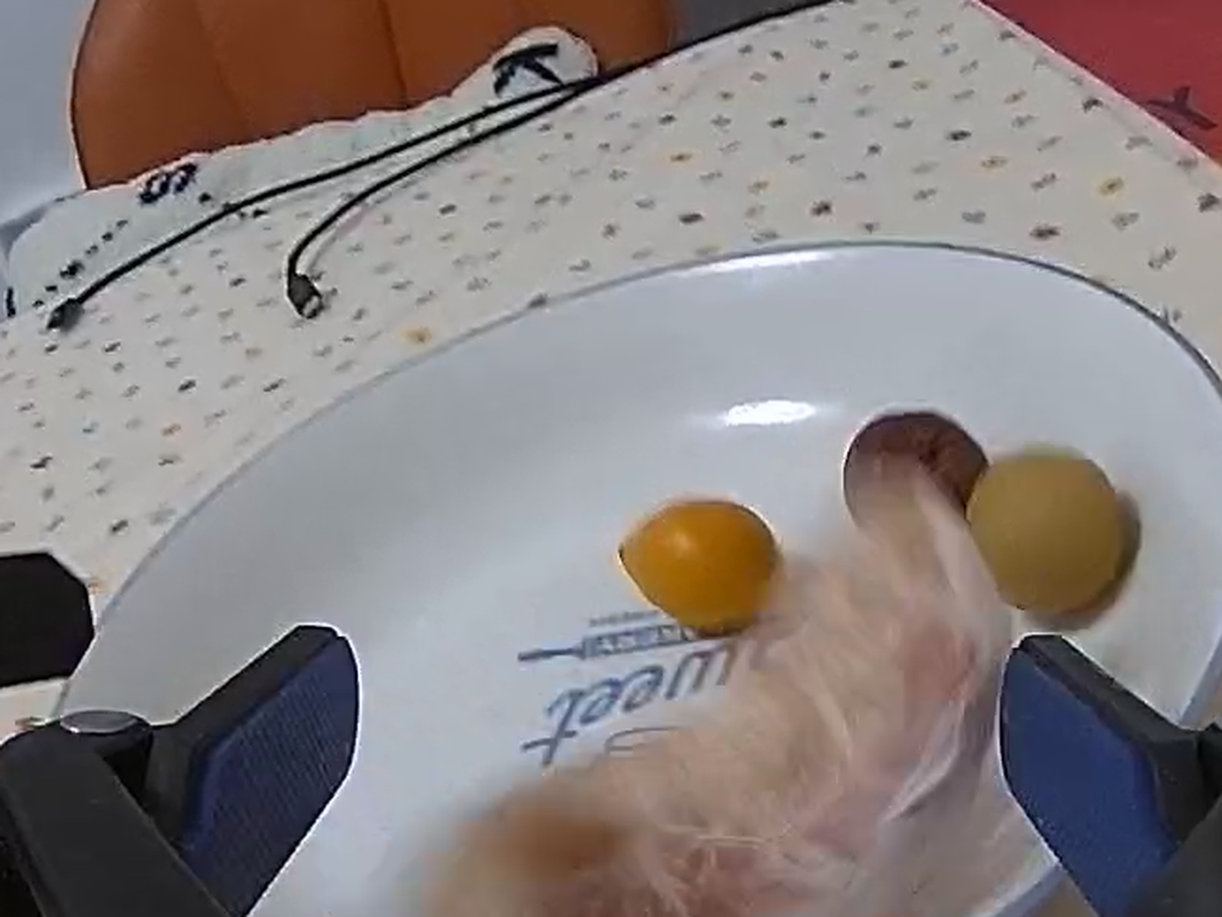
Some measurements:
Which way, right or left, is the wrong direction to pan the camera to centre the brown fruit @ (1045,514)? left
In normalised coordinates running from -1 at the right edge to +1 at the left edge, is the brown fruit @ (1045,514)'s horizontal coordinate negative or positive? negative
